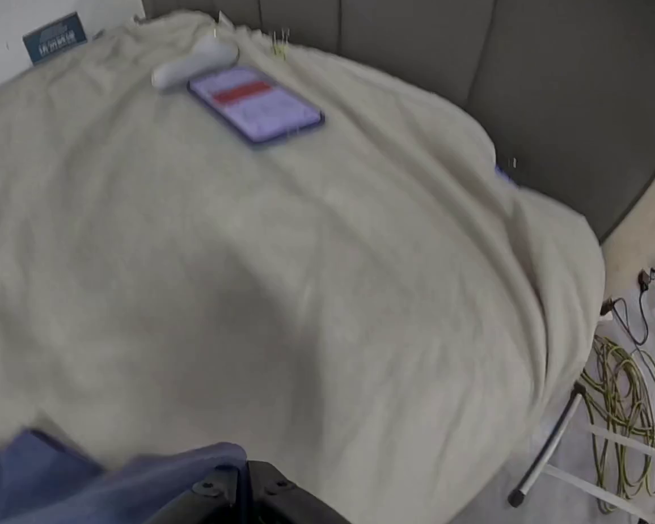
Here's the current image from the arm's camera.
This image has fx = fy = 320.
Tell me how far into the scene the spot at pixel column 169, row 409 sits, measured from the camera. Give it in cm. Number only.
13.4

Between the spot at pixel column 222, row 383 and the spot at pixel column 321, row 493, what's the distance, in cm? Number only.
7.4

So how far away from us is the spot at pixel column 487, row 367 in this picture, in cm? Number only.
17.3

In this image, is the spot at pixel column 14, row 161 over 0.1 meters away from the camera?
Yes.

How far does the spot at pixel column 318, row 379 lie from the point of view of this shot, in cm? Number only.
15.5

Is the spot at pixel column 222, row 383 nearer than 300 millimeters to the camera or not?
Yes.

